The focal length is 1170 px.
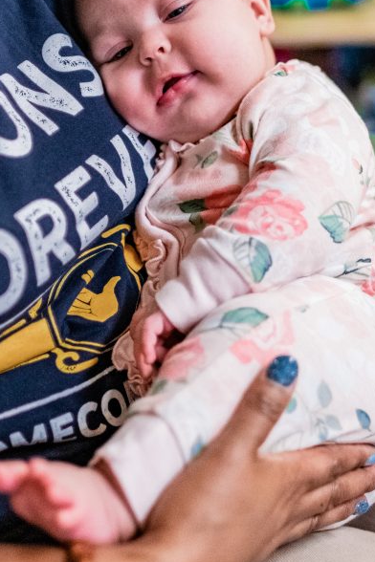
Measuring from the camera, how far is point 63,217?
86 cm

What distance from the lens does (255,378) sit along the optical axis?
0.77 metres

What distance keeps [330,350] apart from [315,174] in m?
0.15

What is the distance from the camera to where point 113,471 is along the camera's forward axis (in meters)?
0.73

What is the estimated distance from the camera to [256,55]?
1035 mm

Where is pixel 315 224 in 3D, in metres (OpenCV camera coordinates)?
(0.10, -0.04, 0.88)

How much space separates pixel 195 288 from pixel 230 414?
12 centimetres

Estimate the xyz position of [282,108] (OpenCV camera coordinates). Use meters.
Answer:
(0.08, -0.14, 0.97)

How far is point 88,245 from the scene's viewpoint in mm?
902

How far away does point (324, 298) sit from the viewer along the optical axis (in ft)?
2.87

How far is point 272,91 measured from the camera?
993 mm

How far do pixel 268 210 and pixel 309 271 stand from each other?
0.21ft

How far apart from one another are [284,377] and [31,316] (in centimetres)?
20

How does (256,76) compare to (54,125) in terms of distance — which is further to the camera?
(256,76)

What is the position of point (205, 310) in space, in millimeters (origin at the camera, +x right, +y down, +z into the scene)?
(13, 21, 859)

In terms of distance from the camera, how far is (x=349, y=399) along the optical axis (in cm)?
84

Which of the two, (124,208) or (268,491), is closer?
(268,491)

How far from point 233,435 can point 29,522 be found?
152mm

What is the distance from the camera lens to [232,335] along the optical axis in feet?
2.65

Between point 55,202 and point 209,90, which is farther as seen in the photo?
point 209,90

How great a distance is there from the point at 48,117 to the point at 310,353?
0.26m
